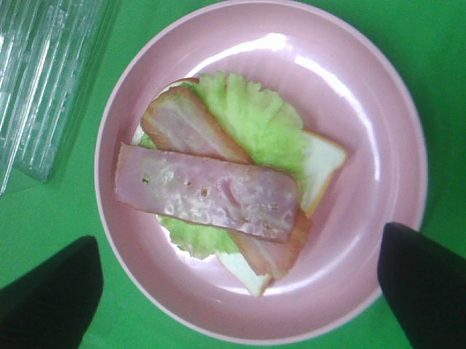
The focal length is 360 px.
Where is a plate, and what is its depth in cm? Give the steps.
Pixel: (290, 46)
Opposite edges: (95, 172), (426, 172)
Size in the image = 426 - 95 = 331 px
Real size ≈ 20.5 cm
Depth = focal length · real size / size in the image = 360 · 20.5 / 331 = 22.3 cm
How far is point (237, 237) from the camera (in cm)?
23.0
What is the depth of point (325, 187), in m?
0.218
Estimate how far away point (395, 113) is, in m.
0.201
